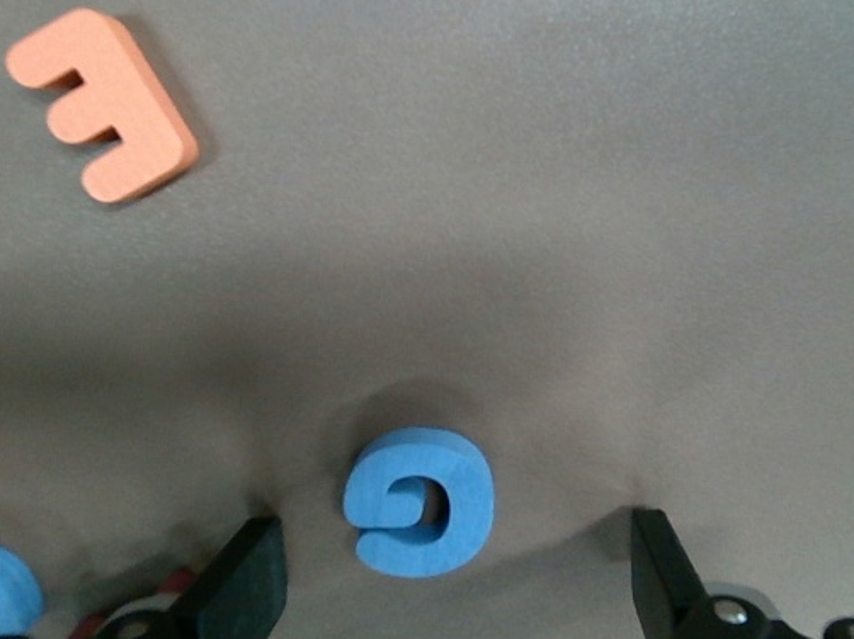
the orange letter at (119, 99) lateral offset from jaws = 5.8 cm to the left
